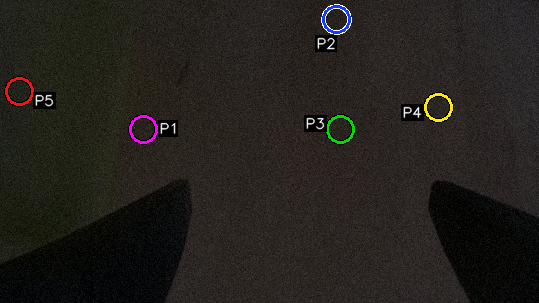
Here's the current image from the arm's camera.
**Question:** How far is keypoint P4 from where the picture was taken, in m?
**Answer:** 0.303 m

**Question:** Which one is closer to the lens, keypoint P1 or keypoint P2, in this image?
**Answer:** keypoint P1

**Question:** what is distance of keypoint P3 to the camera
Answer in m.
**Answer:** 0.264 m

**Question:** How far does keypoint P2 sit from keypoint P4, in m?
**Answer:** 0.119 m

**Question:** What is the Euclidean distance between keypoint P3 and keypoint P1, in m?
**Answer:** 0.138 m

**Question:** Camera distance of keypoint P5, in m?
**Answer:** 0.211 m

